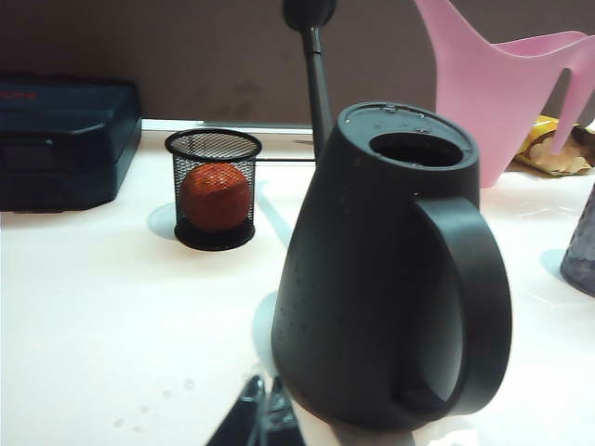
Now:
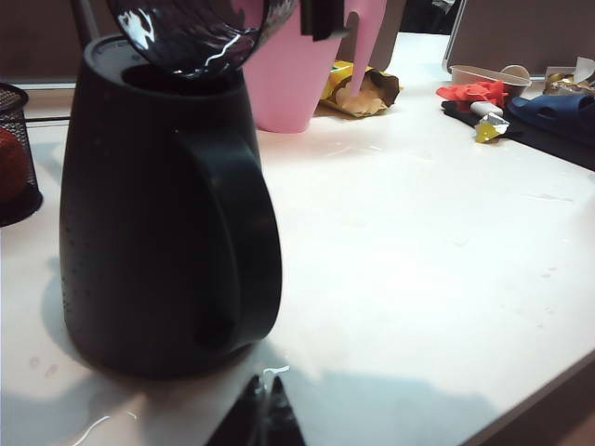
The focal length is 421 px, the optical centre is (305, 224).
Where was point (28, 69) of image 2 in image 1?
[247, 116]
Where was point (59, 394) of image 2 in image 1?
hidden
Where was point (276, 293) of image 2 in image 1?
[499, 372]
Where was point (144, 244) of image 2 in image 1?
[365, 295]
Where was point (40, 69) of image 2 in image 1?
[256, 117]
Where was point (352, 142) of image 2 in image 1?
[549, 203]
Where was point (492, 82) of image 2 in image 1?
out of view
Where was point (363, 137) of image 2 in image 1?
[562, 199]
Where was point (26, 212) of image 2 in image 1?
[242, 240]
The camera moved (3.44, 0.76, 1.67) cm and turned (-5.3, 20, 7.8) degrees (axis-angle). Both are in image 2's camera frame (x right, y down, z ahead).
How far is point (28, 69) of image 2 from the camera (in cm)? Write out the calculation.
Match in image 1: (247, 116)
Lens distortion: small
Without the rotation = (247, 116) rotated by (5.3, -20, -7.8) degrees = (58, 78)
Disparity in x = 58 − 28 = 30 px
Pixels from centre = 58 − 305 = -247 px
Depth = (focal length × move right − pixels from centre × move ahead) / disparity = (421 × 3.44 − (-247) × 1.67) / 30 = (1448.24 − (-412.49)) / 30 = 1860.73 / 30 = 62.0 cm
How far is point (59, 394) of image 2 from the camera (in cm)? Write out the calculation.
Match in image 1: hidden, so can't triangulate
Estimated depth ≈ 23.2 cm
